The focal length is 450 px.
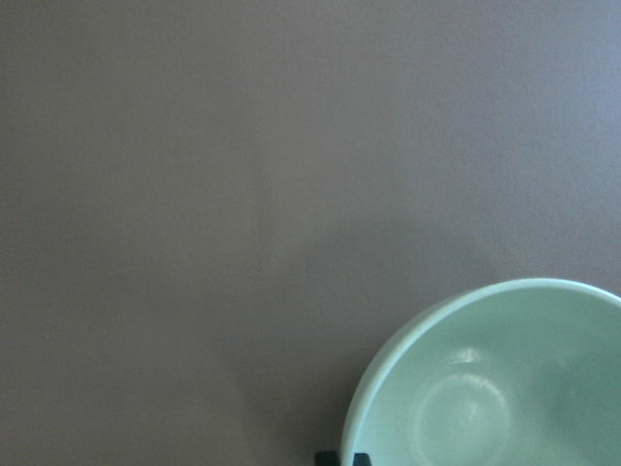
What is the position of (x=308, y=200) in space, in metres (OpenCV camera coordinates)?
(-0.001, -0.016, 0.199)

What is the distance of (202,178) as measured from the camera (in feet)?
0.623

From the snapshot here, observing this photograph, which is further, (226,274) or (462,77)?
(462,77)

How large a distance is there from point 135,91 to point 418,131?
0.125 m

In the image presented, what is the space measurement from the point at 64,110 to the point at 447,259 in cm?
17.7

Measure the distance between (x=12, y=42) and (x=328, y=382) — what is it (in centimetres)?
19.0

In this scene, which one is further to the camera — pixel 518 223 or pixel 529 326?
pixel 518 223

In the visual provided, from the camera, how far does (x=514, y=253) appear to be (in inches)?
8.63

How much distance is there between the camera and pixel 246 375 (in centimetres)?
19.3

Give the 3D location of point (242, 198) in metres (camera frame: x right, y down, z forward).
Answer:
(-0.029, -0.016, 0.193)

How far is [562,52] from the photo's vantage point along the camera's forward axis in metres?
0.226

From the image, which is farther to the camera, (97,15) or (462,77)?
(462,77)

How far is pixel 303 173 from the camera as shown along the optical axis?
0.652ft

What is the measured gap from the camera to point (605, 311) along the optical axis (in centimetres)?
17.0

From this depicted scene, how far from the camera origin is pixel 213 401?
190mm

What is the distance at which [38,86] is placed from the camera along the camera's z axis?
17.8 cm

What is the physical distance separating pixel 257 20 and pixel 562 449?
0.739 ft

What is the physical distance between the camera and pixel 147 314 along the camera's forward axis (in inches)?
7.29

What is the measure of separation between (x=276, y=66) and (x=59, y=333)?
0.142 m

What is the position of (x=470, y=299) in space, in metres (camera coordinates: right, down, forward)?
(0.060, 0.024, 0.171)

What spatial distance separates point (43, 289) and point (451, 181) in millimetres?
182
